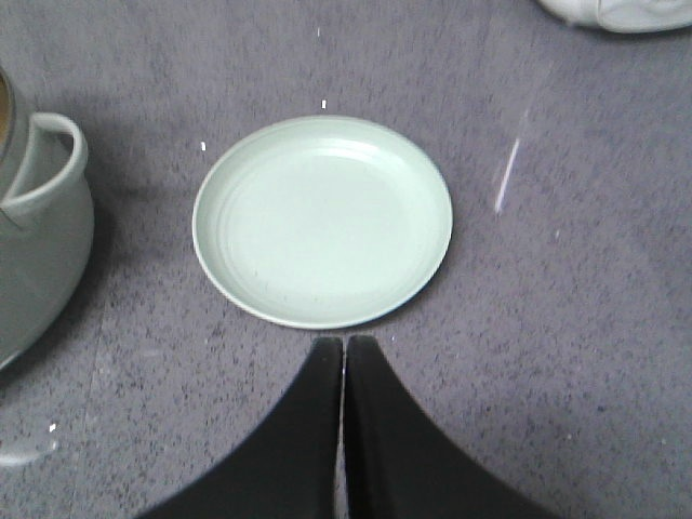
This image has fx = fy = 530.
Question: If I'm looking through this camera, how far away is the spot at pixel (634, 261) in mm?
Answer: 414 mm or so.

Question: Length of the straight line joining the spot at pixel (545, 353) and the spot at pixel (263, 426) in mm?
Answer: Approximately 335 mm.

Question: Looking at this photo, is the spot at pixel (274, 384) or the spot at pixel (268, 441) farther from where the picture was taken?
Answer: The spot at pixel (274, 384).

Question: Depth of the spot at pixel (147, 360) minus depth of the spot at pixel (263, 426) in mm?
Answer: 294 mm more distance.

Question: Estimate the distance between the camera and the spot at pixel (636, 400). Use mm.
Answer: Maybe 358 mm.

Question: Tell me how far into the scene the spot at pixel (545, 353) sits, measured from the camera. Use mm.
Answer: 376 mm or so.

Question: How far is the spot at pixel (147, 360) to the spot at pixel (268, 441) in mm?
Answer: Looks like 330 mm.

